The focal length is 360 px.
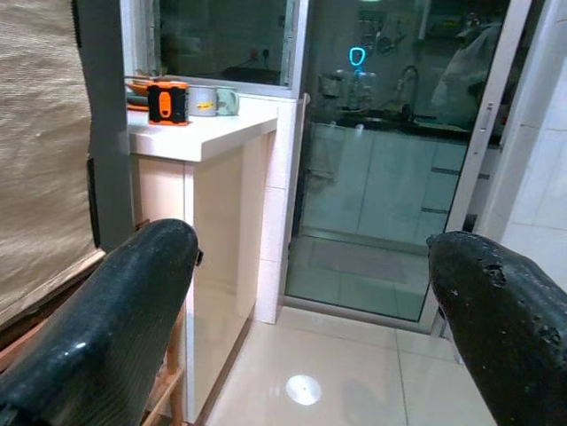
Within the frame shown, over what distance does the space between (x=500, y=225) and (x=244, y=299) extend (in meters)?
0.784

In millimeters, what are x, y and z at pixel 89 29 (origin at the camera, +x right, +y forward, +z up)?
(-215, 399, 198)

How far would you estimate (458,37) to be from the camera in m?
1.065

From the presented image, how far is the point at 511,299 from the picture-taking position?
68mm

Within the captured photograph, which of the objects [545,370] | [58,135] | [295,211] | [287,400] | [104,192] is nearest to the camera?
[545,370]

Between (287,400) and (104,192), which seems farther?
(287,400)

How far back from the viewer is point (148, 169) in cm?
63.6

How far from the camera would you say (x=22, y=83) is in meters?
0.326

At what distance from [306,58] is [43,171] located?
3.002 ft

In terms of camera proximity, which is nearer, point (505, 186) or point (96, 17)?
point (96, 17)

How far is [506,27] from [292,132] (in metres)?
0.666

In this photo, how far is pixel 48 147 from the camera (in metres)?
0.360

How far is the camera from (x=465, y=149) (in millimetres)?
1144

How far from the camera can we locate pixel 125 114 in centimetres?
48.6

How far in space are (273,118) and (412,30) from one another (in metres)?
0.509

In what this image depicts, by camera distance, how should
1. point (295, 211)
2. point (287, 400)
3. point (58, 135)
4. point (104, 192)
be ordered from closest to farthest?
point (58, 135)
point (104, 192)
point (287, 400)
point (295, 211)

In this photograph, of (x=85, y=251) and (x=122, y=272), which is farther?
(x=85, y=251)

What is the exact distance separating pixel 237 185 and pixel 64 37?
53.1 cm

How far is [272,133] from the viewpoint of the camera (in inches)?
41.41

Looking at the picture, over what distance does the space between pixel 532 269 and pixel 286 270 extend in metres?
1.256

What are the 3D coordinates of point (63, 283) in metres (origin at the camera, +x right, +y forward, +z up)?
(-0.247, 0.402, -0.085)

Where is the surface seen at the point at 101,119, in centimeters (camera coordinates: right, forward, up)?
(-22.0, 43.3, 10.7)

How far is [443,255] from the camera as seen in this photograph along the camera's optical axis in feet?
0.296
